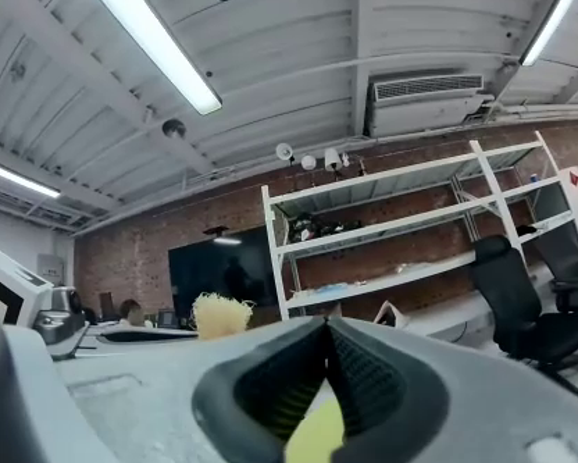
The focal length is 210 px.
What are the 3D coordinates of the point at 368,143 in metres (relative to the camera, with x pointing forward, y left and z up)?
(2.299, -0.953, 1.067)

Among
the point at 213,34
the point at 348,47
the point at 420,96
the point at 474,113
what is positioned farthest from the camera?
the point at 474,113

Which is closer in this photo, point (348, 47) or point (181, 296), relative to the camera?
point (348, 47)

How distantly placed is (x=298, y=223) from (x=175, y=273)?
1479 millimetres

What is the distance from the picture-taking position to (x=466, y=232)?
1.889m

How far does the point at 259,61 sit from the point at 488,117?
286.8cm

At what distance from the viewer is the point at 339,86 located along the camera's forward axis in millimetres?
1870

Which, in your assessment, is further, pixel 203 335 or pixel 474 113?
pixel 474 113

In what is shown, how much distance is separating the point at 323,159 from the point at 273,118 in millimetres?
785

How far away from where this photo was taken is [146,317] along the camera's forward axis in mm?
2702

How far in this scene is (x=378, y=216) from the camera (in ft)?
7.226

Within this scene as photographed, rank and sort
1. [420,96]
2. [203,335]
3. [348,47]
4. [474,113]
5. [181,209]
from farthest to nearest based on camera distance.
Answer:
[181,209], [474,113], [420,96], [348,47], [203,335]

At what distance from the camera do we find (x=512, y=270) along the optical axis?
1047 mm

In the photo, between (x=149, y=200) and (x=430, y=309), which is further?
(x=149, y=200)

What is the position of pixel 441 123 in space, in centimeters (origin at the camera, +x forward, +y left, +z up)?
(198.3, -185.0, 134.0)

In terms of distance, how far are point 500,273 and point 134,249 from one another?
4540 mm

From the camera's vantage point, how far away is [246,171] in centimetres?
256.7

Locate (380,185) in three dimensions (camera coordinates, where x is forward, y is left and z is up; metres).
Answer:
(1.854, -0.864, 0.437)

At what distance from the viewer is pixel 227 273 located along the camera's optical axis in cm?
203.7

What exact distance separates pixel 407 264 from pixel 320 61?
6.605ft

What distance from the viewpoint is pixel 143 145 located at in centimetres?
232.9

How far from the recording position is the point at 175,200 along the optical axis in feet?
10.021

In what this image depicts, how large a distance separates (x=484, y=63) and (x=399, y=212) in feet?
6.921
